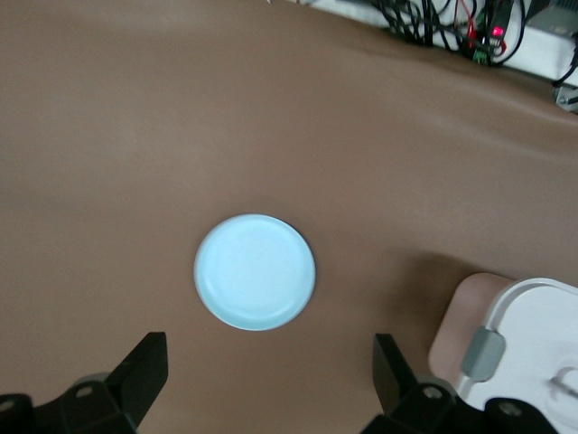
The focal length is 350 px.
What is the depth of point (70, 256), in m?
0.554
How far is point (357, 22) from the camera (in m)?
0.538
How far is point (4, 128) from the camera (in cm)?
53.4
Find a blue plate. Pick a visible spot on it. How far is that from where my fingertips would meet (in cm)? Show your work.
Where the fingertips would meet: at (269, 353), depth: about 16.4 cm
Blue plate: at (255, 270), depth: about 55.9 cm
Forward = object depth - fingertip depth = 55.9 - 16.4 = 39.5 cm
Right of the fingertips: about -4.8 cm
Down from the fingertips: about 1.7 cm
Distance = sqrt(forward^2 + right^2 + down^2) = sqrt(39.5^2 + (-4.8)^2 + 1.7^2) = 39.8 cm
